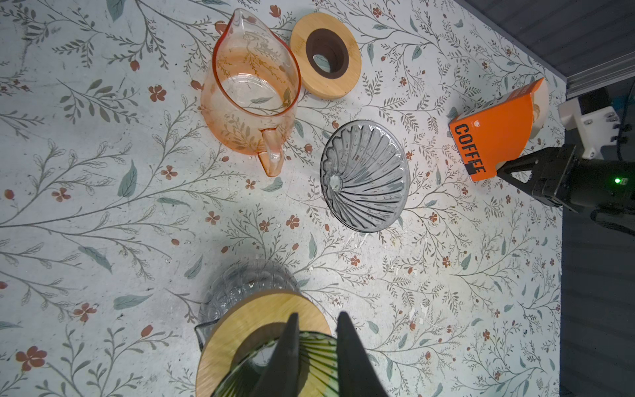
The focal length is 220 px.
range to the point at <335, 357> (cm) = 14.3
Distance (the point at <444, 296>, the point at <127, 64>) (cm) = 51.8
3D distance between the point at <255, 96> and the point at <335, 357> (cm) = 26.6
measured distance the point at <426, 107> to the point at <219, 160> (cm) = 34.1
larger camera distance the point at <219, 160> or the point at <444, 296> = point at <444, 296>
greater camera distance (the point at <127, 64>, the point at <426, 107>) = point at <426, 107>
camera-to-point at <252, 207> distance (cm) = 26.8
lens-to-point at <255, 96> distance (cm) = 27.5
